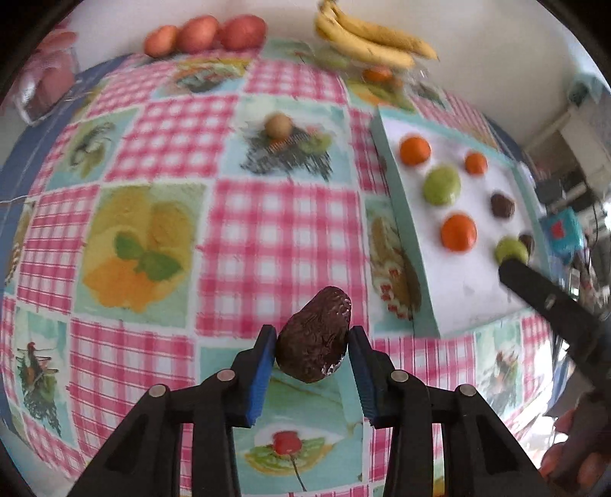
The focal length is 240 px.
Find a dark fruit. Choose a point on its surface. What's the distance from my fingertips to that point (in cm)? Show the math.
Where the fingertips would meet: pixel (309, 330), depth ~ 13.1 cm
Dark fruit: pixel (312, 342), depth ~ 10.6 cm
Ahead = object depth - fingertip depth = 10.6 - 13.1 = -2.5 cm
Right of the fingertips ~ 0.2 cm
Down from the fingertips ~ -0.1 cm
Straight-line distance = sqrt(ahead**2 + right**2 + down**2) = sqrt((-2.5)**2 + 0.2**2 + (-0.1)**2) = 2.5 cm
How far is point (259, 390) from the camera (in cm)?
7.5
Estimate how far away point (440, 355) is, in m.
0.172
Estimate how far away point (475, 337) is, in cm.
18.5
